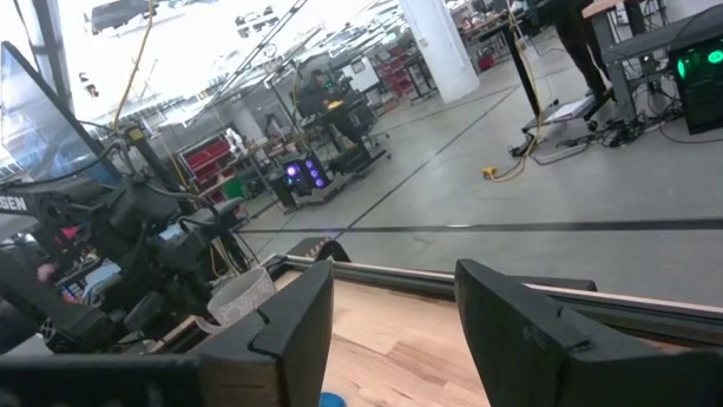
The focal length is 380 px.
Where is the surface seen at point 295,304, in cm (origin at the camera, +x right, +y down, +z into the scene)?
(-1.3, 2.0, 7.5)

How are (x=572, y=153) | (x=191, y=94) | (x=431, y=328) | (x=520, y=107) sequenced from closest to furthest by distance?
1. (x=431, y=328)
2. (x=572, y=153)
3. (x=520, y=107)
4. (x=191, y=94)

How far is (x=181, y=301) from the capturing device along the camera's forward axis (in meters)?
0.57

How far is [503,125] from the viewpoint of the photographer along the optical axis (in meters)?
4.06

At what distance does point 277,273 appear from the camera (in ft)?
2.70

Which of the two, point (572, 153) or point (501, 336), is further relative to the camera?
point (572, 153)

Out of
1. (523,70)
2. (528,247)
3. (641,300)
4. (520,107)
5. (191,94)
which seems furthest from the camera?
(191,94)

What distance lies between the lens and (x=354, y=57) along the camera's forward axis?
5127 mm

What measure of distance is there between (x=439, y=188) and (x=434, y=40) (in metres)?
2.71

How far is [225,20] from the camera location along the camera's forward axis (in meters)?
4.62

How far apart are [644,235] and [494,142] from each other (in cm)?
220.8

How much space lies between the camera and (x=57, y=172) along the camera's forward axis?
1.07 metres

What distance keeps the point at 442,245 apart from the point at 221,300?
78.19 inches

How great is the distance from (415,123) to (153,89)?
139.01 inches

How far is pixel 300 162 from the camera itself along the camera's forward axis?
4.93 meters

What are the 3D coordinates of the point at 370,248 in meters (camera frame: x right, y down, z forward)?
(0.072, 0.346, 2.949)

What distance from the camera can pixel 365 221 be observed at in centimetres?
354.8

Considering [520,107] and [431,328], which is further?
[520,107]

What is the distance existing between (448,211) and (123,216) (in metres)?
2.55

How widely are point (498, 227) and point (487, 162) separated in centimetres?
121.2

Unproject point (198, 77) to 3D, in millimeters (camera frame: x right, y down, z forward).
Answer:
(-1988, -1540, 4639)

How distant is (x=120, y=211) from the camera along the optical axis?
0.52m

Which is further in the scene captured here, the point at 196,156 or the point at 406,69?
the point at 406,69
